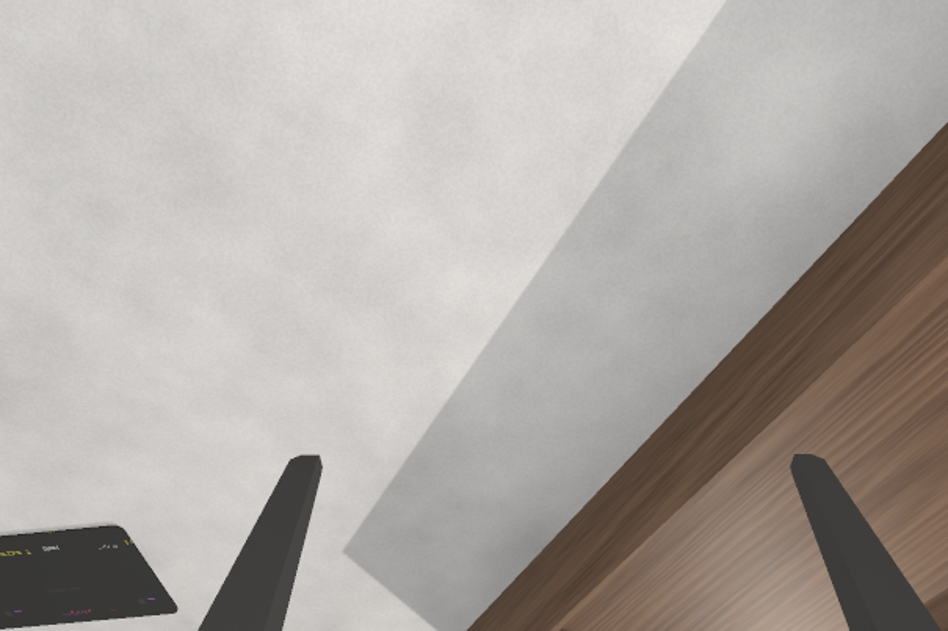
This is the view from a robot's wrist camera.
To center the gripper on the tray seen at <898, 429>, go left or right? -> Relative to the end effector, the tray seen at <898, 429> falls on the right.
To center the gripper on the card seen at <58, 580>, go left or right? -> Relative to the end effector, the card seen at <58, 580> falls on the left.
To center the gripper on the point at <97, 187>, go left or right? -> Relative to the end effector, the point at <97, 187> falls on the left.
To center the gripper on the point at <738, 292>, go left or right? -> Relative to the end effector, the point at <738, 292> falls on the right.
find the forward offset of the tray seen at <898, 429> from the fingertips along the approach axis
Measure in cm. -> Only counting the approach direction, the tray seen at <898, 429> is forward of the fingertip plane by 6.3 centimeters.
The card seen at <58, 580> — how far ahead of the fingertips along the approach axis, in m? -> In the pointing direction, the distance still to close between the jaws and the card seen at <58, 580> is 0.059 meters.
